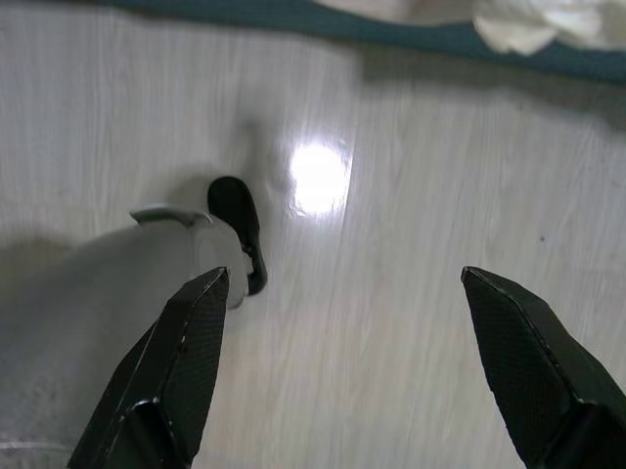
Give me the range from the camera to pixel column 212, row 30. Pixel column 212, row 30 has a depth from the camera of 588 mm.
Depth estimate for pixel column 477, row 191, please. The distance from the camera to pixel column 477, row 191 is 658 mm.
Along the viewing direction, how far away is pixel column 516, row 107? The distance between the lens and pixel column 516, row 107 is 630 mm.
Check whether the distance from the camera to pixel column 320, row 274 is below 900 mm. yes
